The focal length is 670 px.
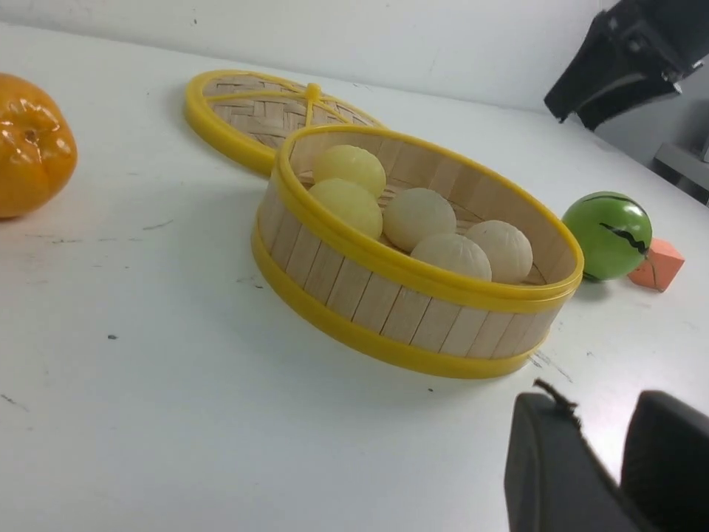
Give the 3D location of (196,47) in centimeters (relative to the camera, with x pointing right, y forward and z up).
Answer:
(-18.0, 76.3, 25.0)

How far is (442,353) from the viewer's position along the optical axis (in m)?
0.39

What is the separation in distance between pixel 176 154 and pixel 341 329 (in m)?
0.23

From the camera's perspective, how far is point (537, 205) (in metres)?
0.52

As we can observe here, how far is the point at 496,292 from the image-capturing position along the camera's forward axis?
37.5 centimetres

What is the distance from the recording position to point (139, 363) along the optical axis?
32.3 cm

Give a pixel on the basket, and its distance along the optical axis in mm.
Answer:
[377, 295], 375 mm

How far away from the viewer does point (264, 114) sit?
592mm

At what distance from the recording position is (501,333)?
0.40 m

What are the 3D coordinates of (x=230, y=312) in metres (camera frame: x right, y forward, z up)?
(-0.071, 0.381, -0.027)

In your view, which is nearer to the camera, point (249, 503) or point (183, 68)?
point (249, 503)

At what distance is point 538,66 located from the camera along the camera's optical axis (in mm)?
1046

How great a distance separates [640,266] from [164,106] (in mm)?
458

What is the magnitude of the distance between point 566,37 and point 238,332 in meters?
0.86

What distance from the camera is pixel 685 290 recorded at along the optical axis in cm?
65.9

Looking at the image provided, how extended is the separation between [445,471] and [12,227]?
0.27 metres

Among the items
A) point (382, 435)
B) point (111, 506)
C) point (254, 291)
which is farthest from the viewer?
point (254, 291)

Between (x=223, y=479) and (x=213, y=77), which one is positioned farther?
(x=213, y=77)
